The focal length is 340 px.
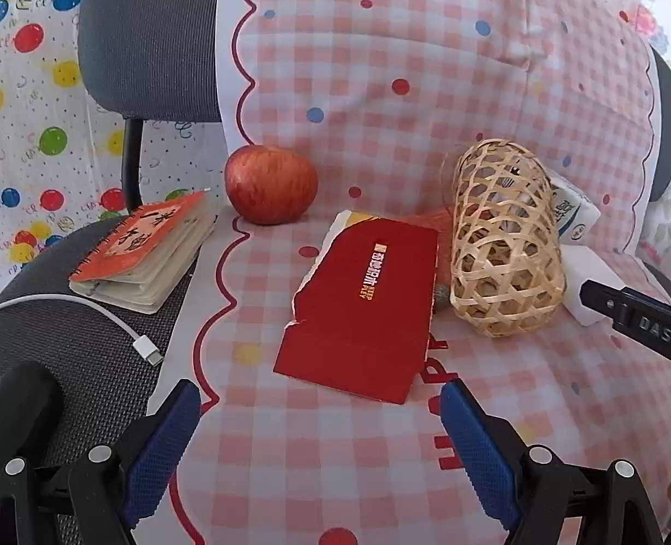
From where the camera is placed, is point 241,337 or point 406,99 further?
point 406,99

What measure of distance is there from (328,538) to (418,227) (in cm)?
21.8

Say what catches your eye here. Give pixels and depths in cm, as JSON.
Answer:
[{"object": "torn red envelope", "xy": [362, 304], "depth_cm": 19.1}]

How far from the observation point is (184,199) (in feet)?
0.786

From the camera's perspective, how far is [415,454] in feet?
0.441

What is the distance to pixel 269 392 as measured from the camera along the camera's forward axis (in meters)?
0.155

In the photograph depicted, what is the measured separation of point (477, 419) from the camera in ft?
0.273

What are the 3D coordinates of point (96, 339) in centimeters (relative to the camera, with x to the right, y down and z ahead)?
(-13.7, 3.7, 15.5)

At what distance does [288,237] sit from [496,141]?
0.594ft

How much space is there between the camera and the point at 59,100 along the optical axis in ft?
0.946

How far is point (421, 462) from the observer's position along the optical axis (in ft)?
0.431

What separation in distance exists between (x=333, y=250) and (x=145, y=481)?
0.183 m

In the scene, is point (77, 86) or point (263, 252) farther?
point (77, 86)

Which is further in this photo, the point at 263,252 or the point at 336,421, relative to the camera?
the point at 263,252

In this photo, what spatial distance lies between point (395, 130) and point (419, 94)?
0.133 ft

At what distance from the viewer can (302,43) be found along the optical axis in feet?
0.755

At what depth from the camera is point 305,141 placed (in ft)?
0.951

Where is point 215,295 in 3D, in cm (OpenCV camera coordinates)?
(-7.6, 1.4, 20.5)
